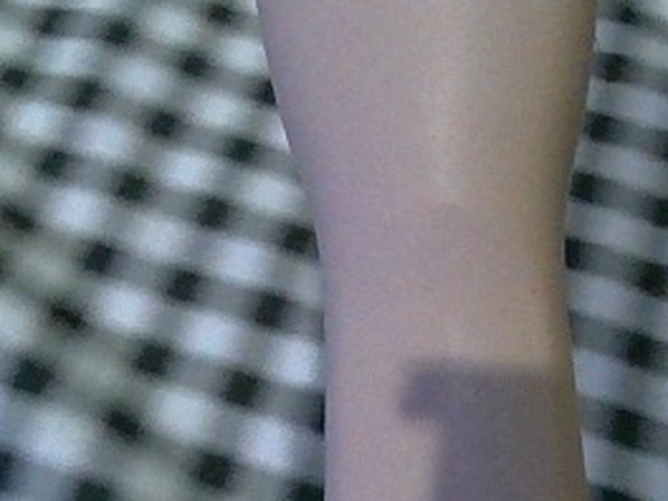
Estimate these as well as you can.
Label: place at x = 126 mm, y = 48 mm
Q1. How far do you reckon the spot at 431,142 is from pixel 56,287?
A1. 160 millimetres

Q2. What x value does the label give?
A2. The label gives an x value of 126 mm.

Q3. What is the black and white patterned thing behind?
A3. a checked surface, probably cloth

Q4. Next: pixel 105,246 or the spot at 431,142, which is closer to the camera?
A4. the spot at 431,142

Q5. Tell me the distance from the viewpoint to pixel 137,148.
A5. 256 millimetres

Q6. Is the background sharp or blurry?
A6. blurry

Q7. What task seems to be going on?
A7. No clear task can be seen, just a close view of something smooth and pale.

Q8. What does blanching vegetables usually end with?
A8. a dip in ice water

